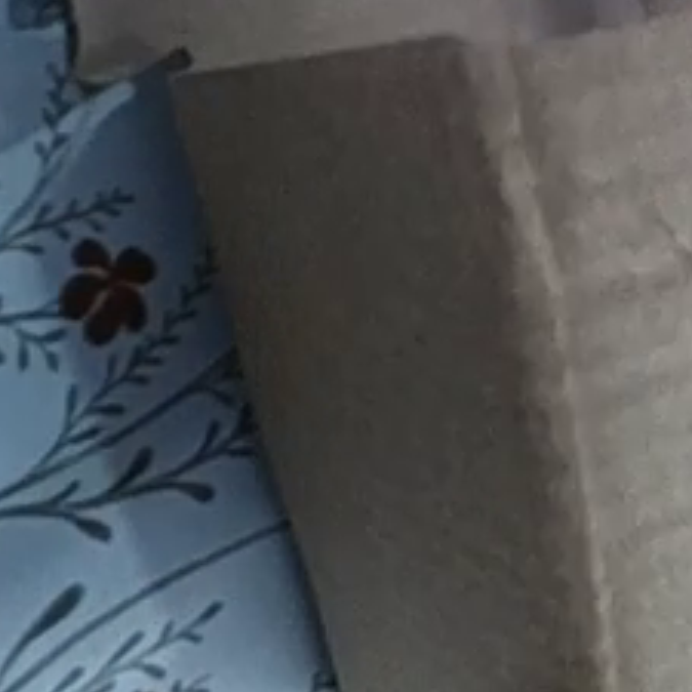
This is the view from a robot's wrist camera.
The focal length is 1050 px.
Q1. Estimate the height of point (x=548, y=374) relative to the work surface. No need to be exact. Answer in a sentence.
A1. It's 3 inches up.

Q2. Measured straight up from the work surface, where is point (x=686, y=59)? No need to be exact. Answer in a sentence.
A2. It's 3 inches up.

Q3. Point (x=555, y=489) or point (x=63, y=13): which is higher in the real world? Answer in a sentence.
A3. It's point (x=555, y=489).

